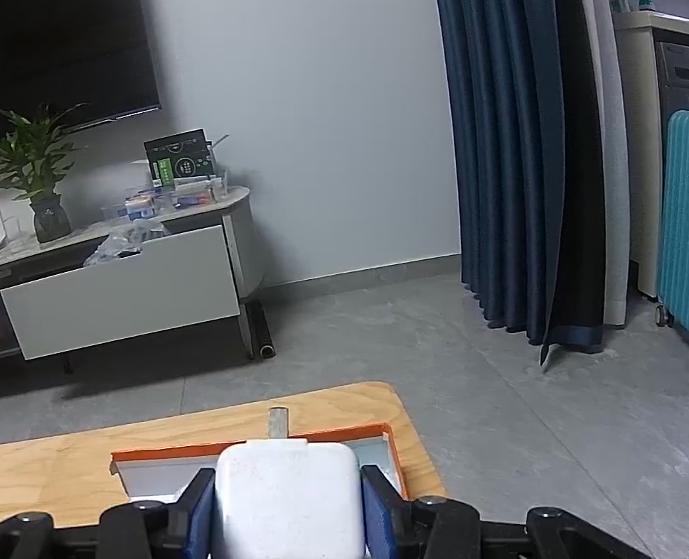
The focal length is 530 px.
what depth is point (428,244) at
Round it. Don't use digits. one hundred eighty-six centimetres
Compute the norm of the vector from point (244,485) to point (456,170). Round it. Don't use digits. one hundred sixty-three centimetres
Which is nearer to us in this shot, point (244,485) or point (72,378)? point (244,485)
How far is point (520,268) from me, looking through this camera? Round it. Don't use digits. one hundred thirty-six centimetres
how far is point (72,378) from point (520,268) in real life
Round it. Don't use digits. one hundred thirty-five centimetres
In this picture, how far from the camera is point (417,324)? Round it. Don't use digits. one hundred fifty-seven centimetres
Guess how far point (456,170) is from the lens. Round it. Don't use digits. one hundred sixty-five centimetres
